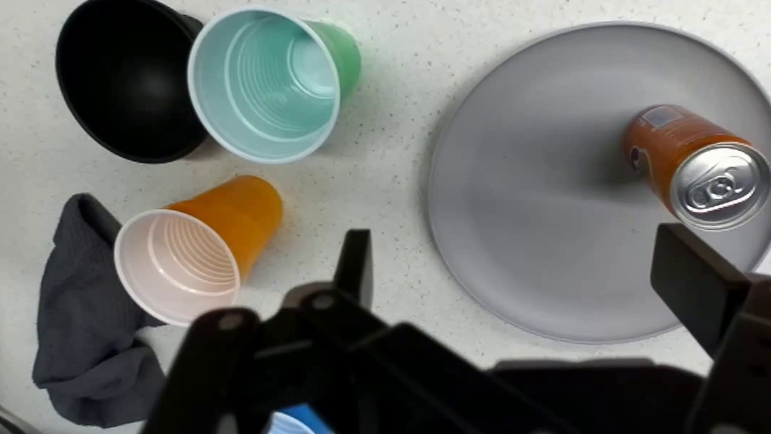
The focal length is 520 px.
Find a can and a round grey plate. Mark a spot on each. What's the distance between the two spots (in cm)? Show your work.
Can: at (701, 166), depth ≈ 29.3 cm
Round grey plate: at (545, 214), depth ≈ 42.9 cm
Gap across the image ≈ 6.4 cm
Depth gap = 42.9 - 29.3 = 13.6 cm
Straight-line distance = sqrt(gap across the image^2 + depth gap^2) = sqrt(6.4^2 + 13.6^2) = 15.0 cm
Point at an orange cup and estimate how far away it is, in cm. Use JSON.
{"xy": [188, 246], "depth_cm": 42.5}
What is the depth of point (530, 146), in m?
0.411
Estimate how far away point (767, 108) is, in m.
0.362
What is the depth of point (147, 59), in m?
0.419
